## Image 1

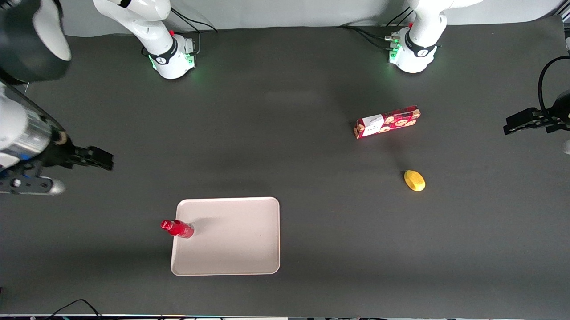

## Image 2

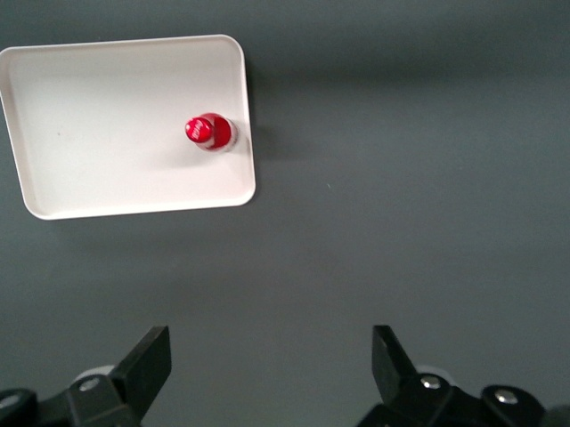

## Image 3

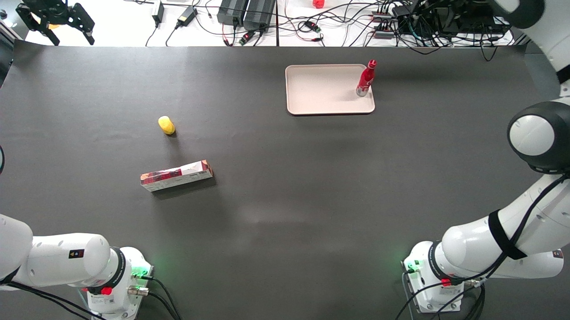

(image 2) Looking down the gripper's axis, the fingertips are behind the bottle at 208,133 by 246mm.
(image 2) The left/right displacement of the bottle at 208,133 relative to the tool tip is 82mm left.
